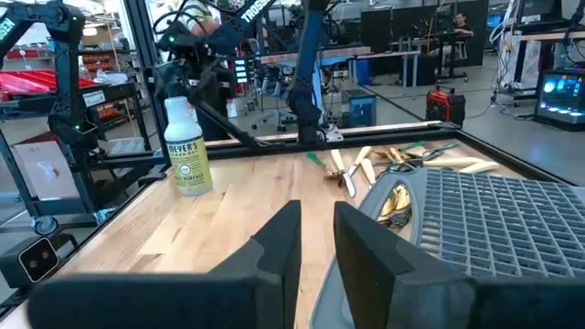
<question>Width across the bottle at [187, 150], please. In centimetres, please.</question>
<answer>I'd estimate 6.7 centimetres.</answer>
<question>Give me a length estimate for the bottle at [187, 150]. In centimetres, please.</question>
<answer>I'd guess 18.5 centimetres.</answer>
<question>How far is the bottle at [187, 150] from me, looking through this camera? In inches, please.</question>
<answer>21.2 inches.</answer>
